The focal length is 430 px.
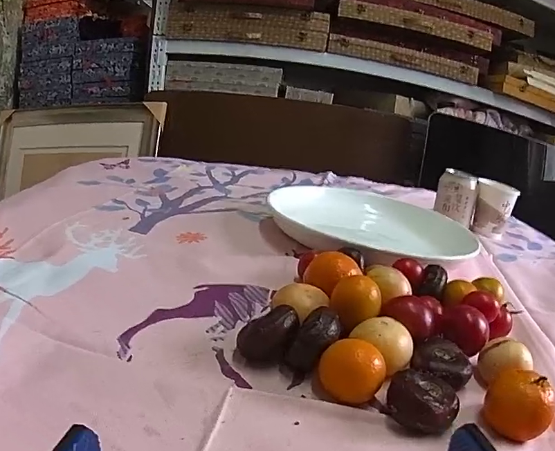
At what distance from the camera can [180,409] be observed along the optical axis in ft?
0.664

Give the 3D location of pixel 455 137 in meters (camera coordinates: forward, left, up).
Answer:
(1.295, -0.574, 0.306)

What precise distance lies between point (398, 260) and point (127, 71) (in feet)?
4.596

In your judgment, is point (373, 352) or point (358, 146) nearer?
point (373, 352)

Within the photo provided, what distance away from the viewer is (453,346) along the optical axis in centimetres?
26.2

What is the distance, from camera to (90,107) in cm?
135.0

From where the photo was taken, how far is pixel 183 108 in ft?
4.560

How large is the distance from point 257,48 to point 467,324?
4.200 feet

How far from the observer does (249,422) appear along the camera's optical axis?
20.0 centimetres

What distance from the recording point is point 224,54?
1361 millimetres

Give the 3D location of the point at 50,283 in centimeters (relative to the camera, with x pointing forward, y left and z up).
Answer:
(31.0, 18.4, -4.0)

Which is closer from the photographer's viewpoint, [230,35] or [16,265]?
[16,265]

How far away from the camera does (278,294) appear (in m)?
0.298

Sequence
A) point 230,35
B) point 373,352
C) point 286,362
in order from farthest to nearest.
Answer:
point 230,35 → point 286,362 → point 373,352

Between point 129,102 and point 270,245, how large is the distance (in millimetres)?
1252

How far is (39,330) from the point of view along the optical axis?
0.248 meters

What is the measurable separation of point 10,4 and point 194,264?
5.273ft
